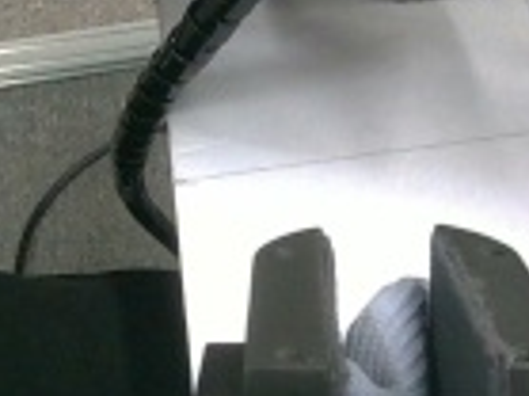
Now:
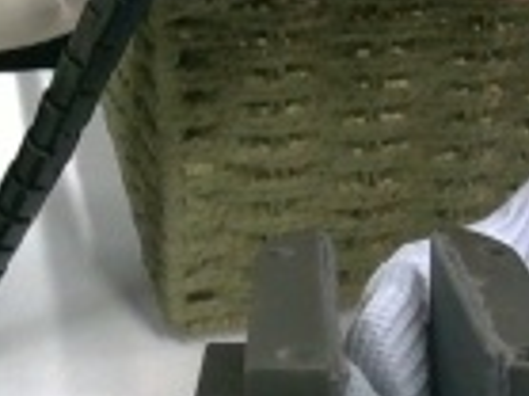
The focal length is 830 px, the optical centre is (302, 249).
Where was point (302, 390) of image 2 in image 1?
on the gripper
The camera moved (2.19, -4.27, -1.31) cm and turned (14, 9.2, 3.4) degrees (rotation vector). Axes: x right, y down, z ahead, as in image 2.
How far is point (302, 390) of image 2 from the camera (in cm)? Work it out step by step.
Same point in image 1: it moves with the camera, so can't triangulate
Estimated depth: about 7.8 cm
